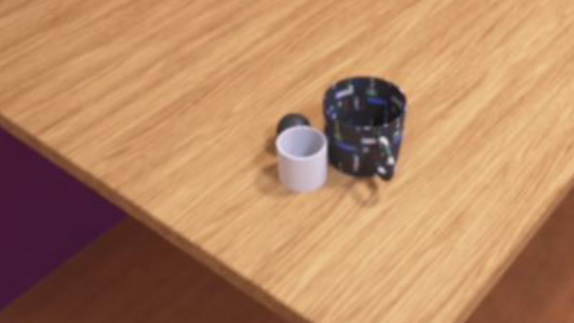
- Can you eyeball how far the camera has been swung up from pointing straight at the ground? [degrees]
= 47
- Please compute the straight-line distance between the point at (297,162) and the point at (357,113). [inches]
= 5
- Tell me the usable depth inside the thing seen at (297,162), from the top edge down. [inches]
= 2
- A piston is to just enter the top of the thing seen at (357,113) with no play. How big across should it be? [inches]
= 4
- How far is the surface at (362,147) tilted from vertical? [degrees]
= 3
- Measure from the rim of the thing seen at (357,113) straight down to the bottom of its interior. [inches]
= 3
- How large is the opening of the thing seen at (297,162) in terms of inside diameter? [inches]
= 2
